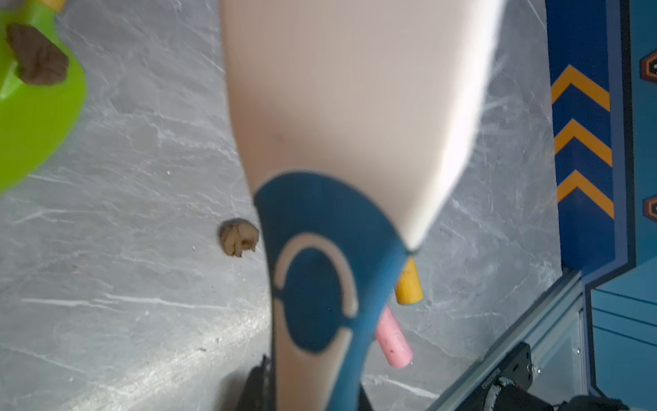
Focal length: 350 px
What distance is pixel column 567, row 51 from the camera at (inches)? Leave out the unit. 23.0
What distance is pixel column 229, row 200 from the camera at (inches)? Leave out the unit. 10.0
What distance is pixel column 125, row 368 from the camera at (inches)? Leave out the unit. 8.7
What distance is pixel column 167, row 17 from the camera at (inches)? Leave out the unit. 8.5
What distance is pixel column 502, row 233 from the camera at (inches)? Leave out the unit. 19.7
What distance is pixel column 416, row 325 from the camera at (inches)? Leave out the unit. 15.8
